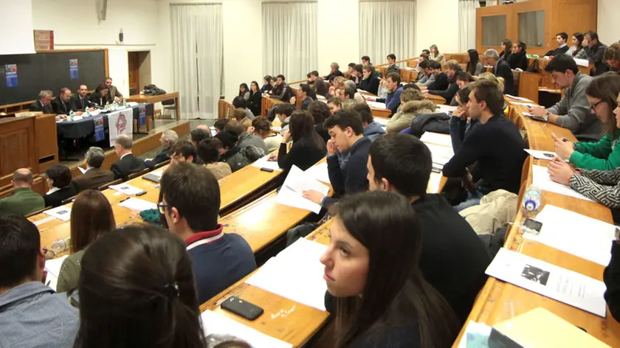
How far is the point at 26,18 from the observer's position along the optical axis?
8938 mm

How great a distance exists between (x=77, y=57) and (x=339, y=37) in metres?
6.58

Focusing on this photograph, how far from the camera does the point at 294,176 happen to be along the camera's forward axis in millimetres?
3664

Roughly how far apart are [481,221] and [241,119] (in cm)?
534

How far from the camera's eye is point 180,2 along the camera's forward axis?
1498 centimetres

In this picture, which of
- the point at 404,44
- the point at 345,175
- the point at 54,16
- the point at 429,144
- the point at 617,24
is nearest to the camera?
the point at 345,175

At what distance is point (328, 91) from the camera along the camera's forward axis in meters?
10.1

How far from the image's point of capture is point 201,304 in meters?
2.02

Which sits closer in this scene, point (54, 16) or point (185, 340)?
point (185, 340)

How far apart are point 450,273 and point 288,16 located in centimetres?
1358

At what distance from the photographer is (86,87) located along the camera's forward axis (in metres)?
11.4

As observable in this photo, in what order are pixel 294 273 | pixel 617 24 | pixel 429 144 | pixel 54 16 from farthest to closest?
pixel 54 16 > pixel 617 24 > pixel 429 144 > pixel 294 273

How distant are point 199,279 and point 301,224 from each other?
116 centimetres

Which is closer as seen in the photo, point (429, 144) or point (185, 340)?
point (185, 340)

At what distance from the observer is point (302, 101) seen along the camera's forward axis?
8695mm

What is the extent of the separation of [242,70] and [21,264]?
13700mm

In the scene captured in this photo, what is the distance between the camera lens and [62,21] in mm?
10992

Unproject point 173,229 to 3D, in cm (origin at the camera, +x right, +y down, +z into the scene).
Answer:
(-60, 24, 235)

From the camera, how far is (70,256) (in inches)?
104

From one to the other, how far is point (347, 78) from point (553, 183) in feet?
30.8

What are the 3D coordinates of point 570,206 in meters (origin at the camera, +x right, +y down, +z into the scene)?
(1.25, 0.15, 2.58)

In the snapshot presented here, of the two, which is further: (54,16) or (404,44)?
(404,44)

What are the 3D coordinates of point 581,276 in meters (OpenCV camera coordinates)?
(0.95, 0.36, 1.89)
